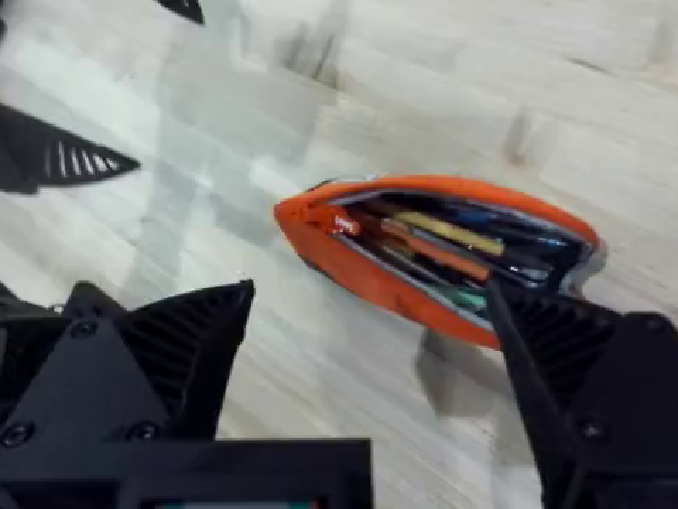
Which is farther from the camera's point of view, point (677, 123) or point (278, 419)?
point (278, 419)

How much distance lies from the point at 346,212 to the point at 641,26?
25.3cm

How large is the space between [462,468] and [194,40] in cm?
47.7

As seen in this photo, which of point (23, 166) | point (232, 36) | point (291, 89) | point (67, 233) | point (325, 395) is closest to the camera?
point (23, 166)

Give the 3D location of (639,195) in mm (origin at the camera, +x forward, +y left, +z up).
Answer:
(346, -207, 41)

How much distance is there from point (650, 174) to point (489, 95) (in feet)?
0.430

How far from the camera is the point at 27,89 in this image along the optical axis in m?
0.645

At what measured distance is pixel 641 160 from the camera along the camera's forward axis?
1.140ft

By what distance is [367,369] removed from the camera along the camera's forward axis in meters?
0.422

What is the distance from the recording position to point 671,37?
1.138ft

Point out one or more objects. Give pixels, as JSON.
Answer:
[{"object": "pens", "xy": [462, 236]}]

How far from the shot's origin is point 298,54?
1.578 ft

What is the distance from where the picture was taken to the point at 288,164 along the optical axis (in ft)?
1.554

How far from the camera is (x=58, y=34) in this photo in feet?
2.072

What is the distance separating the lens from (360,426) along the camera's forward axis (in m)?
0.420

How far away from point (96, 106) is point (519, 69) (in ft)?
1.497

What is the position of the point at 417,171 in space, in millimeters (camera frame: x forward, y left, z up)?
(419, -64, 68)

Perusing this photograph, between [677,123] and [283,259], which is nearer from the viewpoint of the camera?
[677,123]
